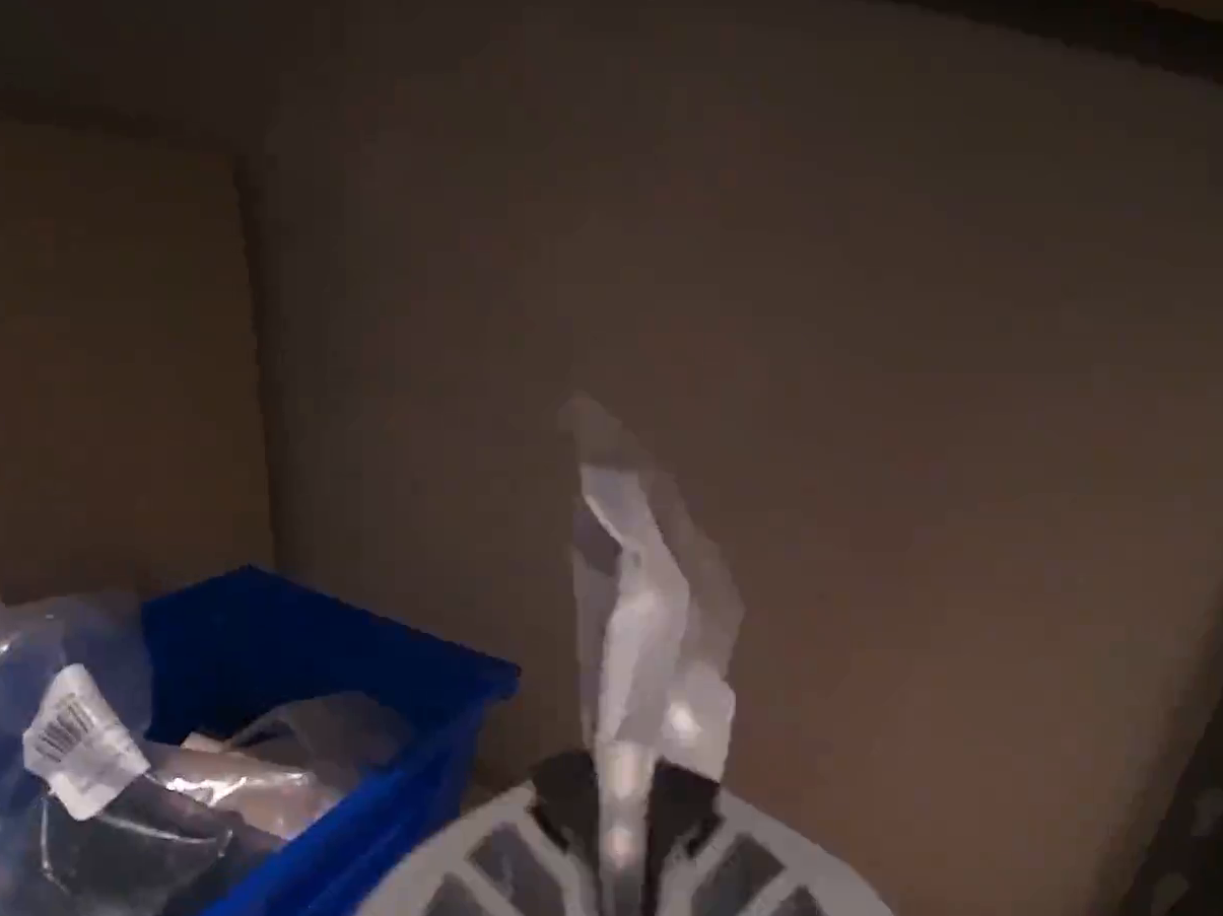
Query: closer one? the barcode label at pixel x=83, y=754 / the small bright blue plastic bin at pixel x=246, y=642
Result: barcode label
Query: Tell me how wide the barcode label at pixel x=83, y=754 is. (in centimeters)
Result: 2.7
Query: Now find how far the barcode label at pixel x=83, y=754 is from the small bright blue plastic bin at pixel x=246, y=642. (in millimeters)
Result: 113
